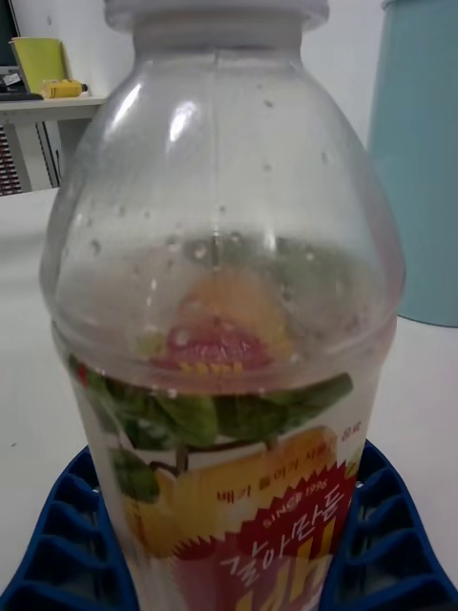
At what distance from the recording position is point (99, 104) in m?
1.434

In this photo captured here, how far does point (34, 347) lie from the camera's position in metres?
0.296

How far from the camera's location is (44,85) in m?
1.436

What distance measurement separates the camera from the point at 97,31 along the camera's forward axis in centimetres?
123.5

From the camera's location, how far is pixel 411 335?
0.965 feet

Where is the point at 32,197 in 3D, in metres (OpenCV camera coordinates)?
(-0.347, -0.201, 0.672)

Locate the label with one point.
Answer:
(267,535)

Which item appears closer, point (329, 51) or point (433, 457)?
point (433, 457)

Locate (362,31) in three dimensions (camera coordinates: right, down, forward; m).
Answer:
(0.165, -0.334, 0.447)

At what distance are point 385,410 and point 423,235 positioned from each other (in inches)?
5.36

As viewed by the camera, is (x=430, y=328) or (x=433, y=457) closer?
(x=433, y=457)

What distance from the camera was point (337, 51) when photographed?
48.4 centimetres

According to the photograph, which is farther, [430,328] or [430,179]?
[430,328]

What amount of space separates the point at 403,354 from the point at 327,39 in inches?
17.53

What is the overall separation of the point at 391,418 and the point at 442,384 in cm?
5.2

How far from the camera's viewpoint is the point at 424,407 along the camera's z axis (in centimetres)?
23.2

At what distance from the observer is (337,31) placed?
0.475m

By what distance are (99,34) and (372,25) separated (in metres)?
1.143
